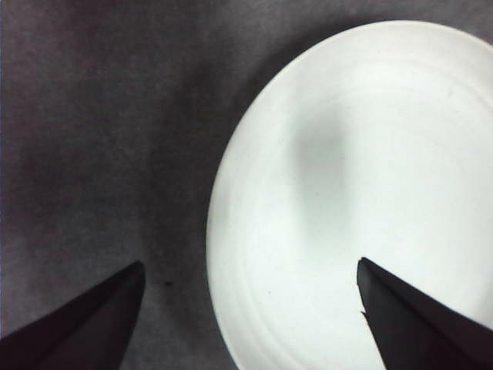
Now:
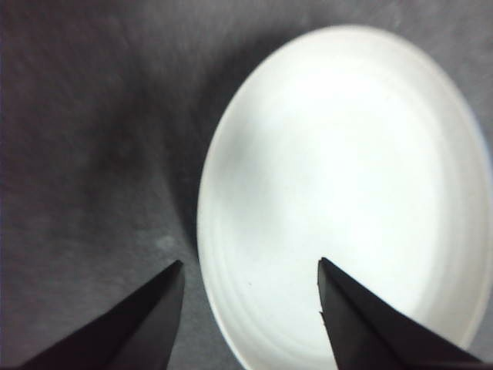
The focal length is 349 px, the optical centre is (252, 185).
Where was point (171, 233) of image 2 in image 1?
out of view
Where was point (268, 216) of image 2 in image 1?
out of view
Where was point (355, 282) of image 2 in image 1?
on the gripper
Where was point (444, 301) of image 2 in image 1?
out of view
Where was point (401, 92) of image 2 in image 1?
out of view
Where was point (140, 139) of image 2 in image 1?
out of view
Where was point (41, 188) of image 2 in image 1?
out of view
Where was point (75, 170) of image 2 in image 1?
out of view
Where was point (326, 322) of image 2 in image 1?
on the gripper
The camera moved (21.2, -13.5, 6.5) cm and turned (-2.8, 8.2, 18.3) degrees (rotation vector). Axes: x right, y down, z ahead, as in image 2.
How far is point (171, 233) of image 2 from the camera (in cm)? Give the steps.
Match in image 1: out of view, so can't triangulate
Depth: about 18.4 cm
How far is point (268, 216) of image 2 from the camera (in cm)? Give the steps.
Match in image 1: out of view, so can't triangulate
Depth: about 19.7 cm
